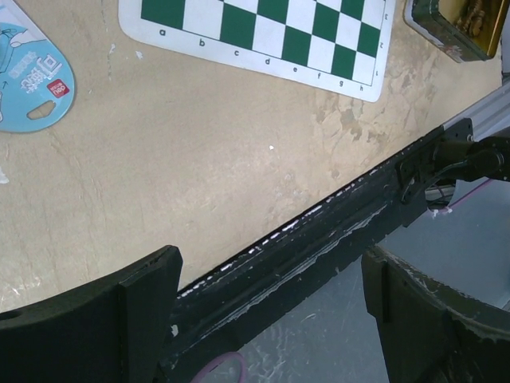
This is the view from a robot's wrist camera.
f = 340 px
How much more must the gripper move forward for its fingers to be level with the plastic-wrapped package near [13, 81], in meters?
I'd say 0.16 m.
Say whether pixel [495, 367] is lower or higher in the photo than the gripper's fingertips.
In the photo, pixel [495, 367] appears lower than the gripper's fingertips.
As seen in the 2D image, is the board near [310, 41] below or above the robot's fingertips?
The board near [310, 41] appears above the robot's fingertips in the 2D image.
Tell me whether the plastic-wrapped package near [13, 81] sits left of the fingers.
yes
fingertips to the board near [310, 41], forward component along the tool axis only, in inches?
Looks like 13 in.
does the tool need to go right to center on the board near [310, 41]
yes
